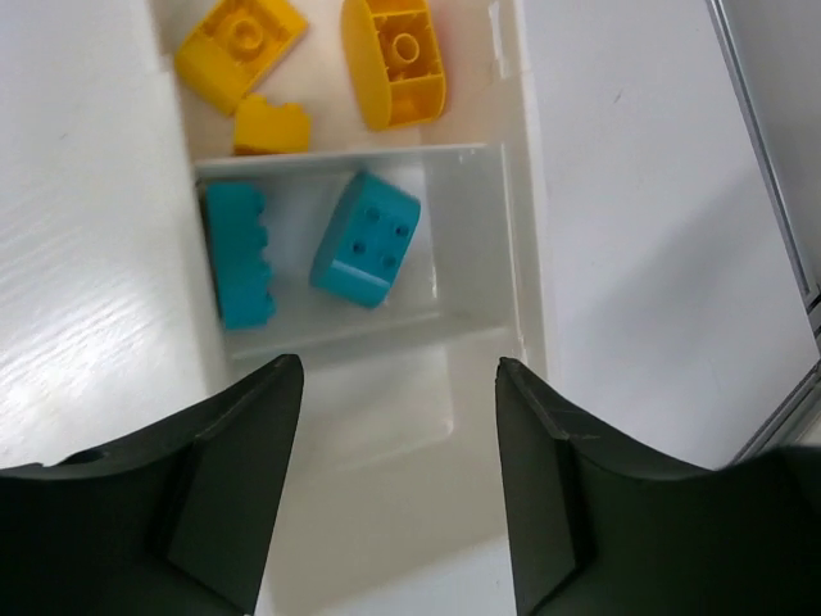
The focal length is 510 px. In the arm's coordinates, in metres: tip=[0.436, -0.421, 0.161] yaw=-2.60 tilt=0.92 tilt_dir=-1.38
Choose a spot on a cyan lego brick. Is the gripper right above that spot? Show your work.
Cyan lego brick: pixel (375, 218)
Going straight down, the gripper lands at: (300, 334)
Offset right in the picture ~ 0.025 m
Offset up in the picture ~ 0.056 m
Picture right, in the arm's axes = (cos(yaw), sin(yaw)) = (cos(-2.60), sin(-2.60)) = (-0.857, -0.516)
Picture up, in the arm's axes = (-sin(yaw), cos(yaw)) = (0.516, -0.857)
Move = offset right * picture right + offset up * picture up = 0.025 * (-0.857, -0.516) + 0.056 * (0.516, -0.857) = (0.007, -0.061) m
New position = tip + move = (0.436, -0.421) + (0.007, -0.061) = (0.443, -0.482) m
Distance to move = sqrt(0.007**2 + (-0.061)**2) = 0.061 m
Lined up (within 0.02 m)? 0.061 >= 0.02, so no
